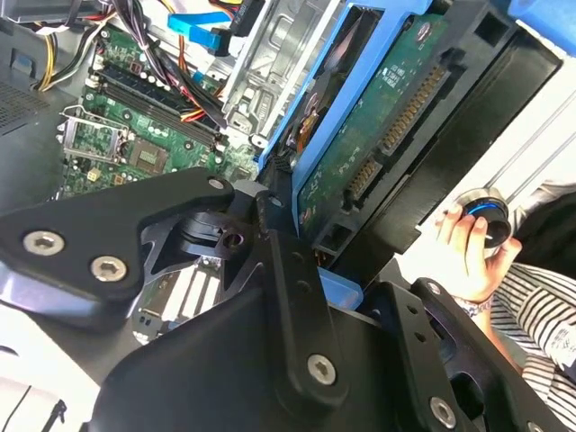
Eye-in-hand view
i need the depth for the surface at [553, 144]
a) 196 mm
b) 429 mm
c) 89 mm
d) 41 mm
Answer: b
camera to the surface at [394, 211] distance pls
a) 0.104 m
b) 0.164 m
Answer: a
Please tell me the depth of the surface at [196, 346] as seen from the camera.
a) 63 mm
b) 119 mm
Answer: a
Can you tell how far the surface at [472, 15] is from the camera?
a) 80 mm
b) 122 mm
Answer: a
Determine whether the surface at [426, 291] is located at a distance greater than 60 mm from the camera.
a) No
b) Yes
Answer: b
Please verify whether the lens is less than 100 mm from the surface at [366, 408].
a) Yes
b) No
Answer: a
